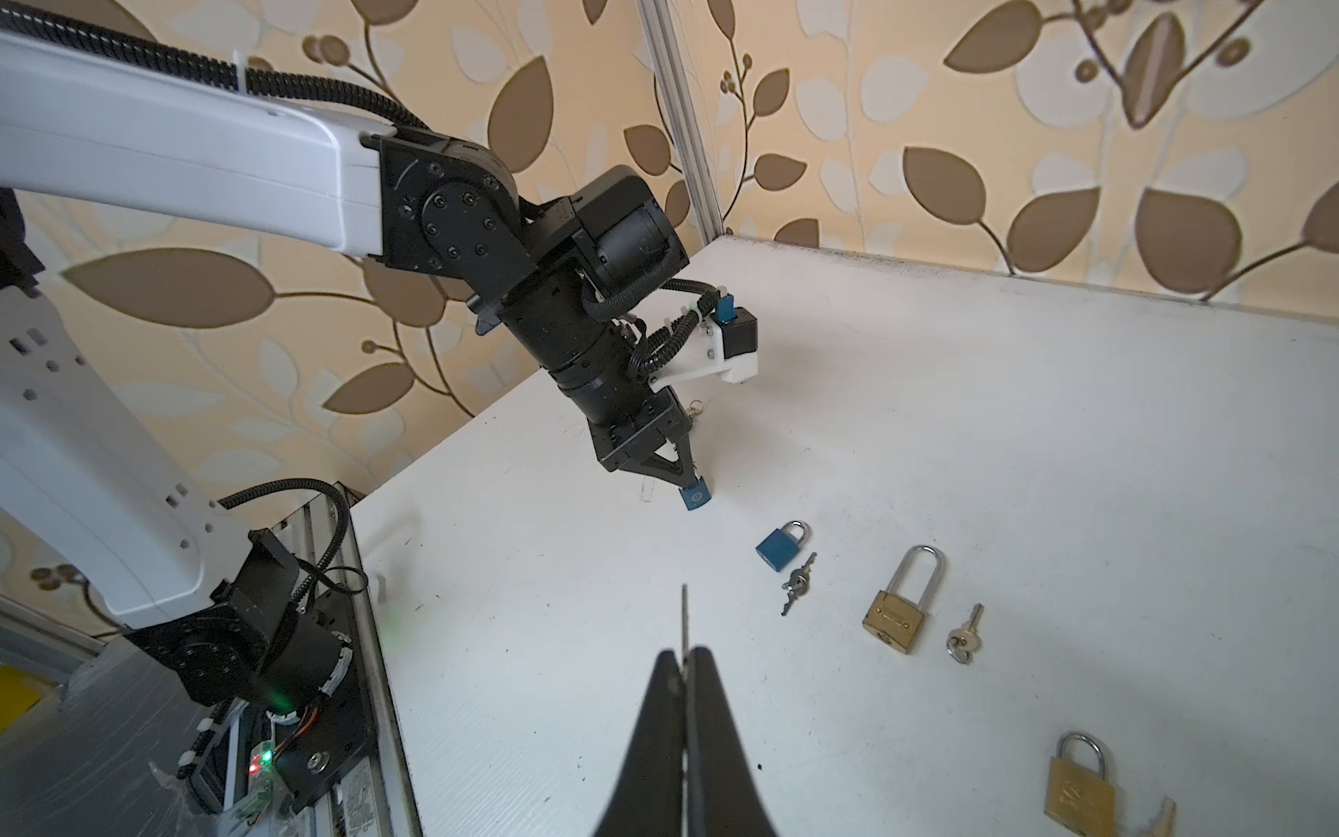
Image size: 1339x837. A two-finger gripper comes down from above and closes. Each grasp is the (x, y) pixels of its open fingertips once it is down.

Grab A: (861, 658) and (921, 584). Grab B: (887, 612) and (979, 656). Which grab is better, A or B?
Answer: A

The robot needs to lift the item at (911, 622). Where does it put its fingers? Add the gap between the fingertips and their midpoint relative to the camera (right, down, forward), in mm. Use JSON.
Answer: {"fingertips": [[858, 600], [937, 647]], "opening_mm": 52, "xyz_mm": [138, 134, 310]}

